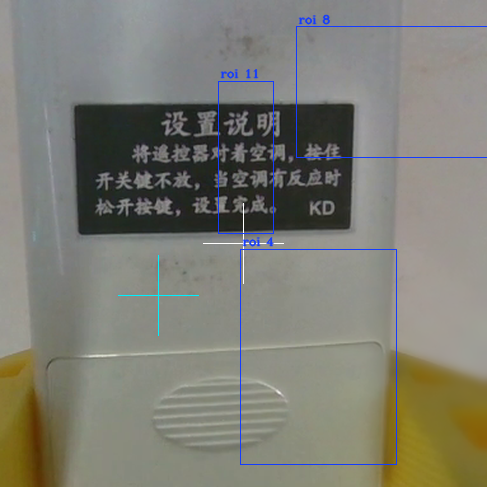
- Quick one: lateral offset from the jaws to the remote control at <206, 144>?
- left: 0.002 metres
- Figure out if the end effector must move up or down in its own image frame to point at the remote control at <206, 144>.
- up
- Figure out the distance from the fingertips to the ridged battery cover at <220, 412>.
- ~0.023 metres
